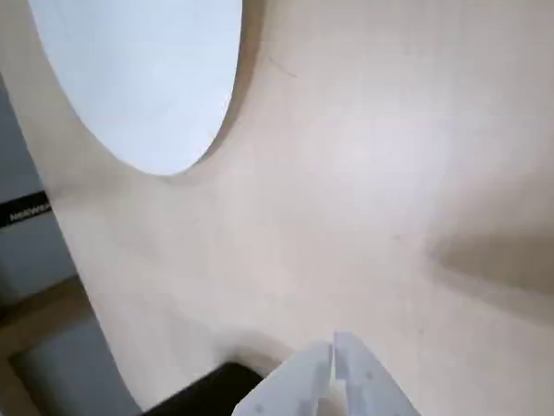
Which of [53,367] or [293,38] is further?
[53,367]

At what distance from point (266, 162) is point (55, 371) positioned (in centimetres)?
59.8

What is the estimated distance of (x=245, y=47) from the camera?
9.0 centimetres

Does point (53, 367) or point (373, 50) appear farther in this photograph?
point (53, 367)

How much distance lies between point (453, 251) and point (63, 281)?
57.2cm

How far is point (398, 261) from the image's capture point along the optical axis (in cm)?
8.9

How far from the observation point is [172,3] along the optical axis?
9.3 cm

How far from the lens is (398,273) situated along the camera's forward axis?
9.0 centimetres

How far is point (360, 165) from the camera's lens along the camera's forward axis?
3.35 inches

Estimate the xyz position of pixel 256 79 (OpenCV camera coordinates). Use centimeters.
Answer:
(-0.6, -3.6, 9.1)

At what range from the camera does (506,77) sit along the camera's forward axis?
0.065 metres

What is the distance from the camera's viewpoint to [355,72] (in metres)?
0.078

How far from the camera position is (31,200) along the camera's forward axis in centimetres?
25.3

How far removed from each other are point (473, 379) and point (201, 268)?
10.6 centimetres

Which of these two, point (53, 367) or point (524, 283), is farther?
point (53, 367)

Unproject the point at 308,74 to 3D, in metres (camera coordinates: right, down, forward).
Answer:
(0.008, -0.034, 0.084)

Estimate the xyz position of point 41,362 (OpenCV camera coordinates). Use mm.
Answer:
(-374, 246, 474)

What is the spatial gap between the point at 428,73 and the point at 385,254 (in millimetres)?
45

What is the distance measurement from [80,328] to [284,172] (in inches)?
21.51

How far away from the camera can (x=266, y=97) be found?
9.2cm
